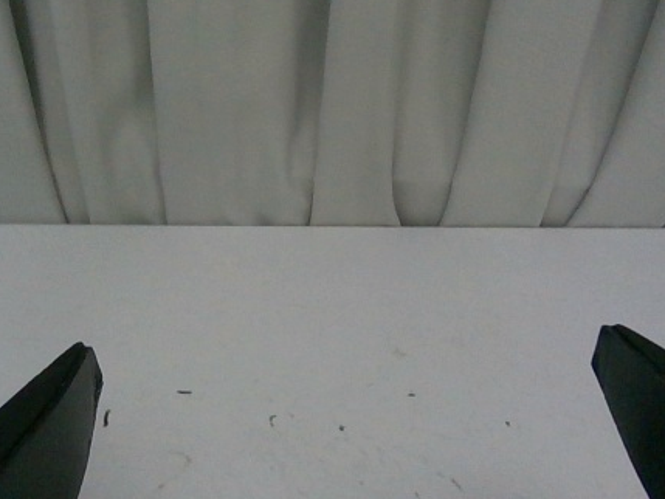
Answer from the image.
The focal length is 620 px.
camera-to-pixel (76, 129) distance: 530 mm
camera depth of pixel (292, 79): 515 mm
lens-to-pixel (293, 175) distance: 582 mm
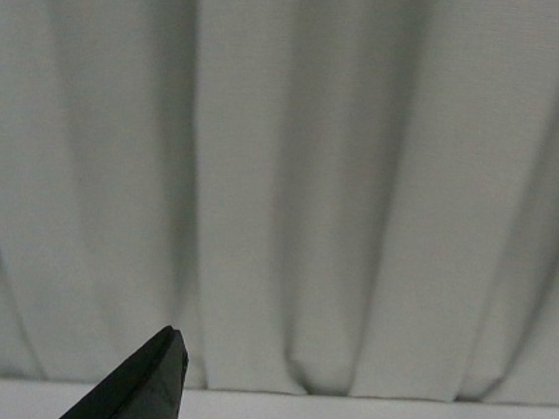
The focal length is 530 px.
camera-to-pixel (111, 387) distance: 83 mm
camera depth of pixel (435, 197): 338 mm
lens-to-pixel (132, 254) distance: 398 mm
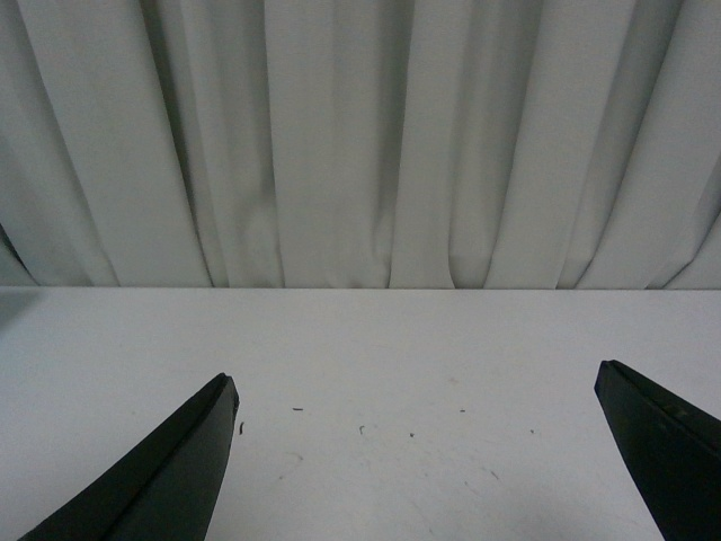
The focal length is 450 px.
camera-to-pixel (83, 399) distance: 448 mm
camera depth of pixel (450, 495): 354 mm
lens-to-pixel (294, 499) distance: 352 mm
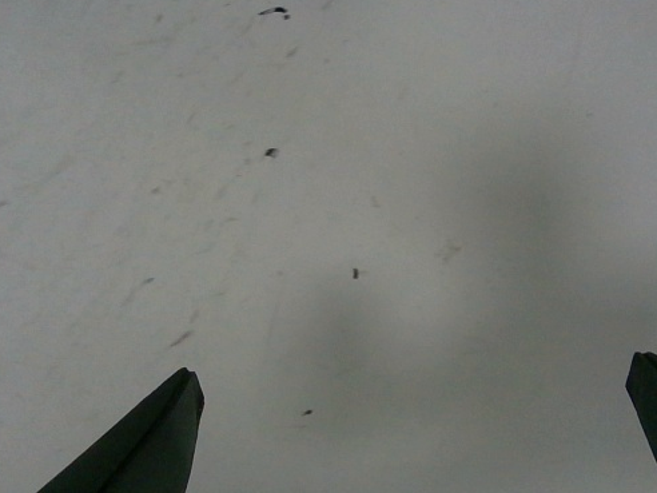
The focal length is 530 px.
camera-to-pixel (246, 193) distance: 191 mm
camera depth of pixel (347, 295): 211 mm
lens-to-pixel (6, 485) distance: 196 mm
